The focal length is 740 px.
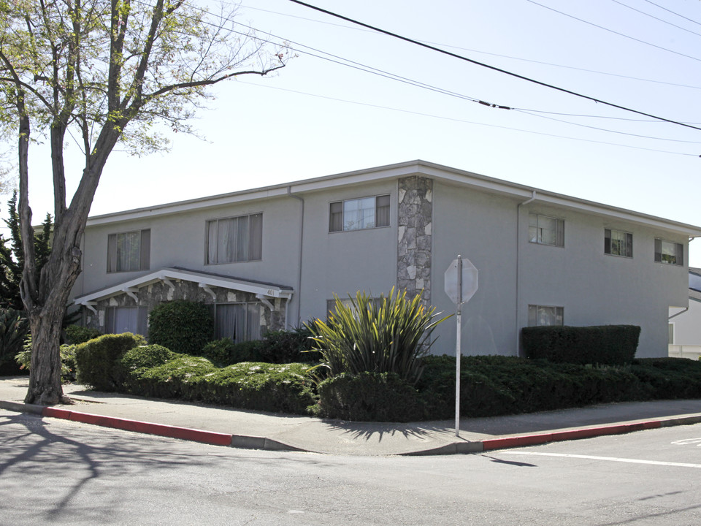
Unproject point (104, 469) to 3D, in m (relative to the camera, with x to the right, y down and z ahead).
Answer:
(-2.71, 2.27, 8.07)

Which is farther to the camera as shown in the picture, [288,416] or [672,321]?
[672,321]

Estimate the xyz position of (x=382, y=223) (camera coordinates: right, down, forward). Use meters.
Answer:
(0.77, -0.93, 17.61)

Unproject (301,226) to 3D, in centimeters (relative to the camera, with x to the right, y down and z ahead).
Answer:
(-129, -97, 1931)

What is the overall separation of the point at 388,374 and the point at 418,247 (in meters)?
4.79

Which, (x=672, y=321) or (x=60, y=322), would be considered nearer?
(x=60, y=322)

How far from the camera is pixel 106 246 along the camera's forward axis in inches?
993

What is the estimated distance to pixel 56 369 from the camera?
48.2 feet

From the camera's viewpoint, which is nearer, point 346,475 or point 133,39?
point 346,475

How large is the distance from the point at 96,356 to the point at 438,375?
8511mm

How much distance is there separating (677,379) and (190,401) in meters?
11.5

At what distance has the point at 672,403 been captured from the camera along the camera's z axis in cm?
1673

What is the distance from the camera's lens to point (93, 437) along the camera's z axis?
1098cm

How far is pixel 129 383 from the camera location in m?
16.5

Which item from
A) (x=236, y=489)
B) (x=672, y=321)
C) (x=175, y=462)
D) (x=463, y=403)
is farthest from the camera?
(x=672, y=321)

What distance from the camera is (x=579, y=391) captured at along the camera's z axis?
1521 cm

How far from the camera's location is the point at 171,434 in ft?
38.1

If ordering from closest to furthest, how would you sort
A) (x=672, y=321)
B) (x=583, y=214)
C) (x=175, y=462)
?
(x=175, y=462) < (x=583, y=214) < (x=672, y=321)

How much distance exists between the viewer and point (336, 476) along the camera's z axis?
813 cm

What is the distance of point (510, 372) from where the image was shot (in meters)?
14.4

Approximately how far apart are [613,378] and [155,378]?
9.88 m

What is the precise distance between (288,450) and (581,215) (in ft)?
46.3

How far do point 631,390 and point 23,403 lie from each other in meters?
13.0
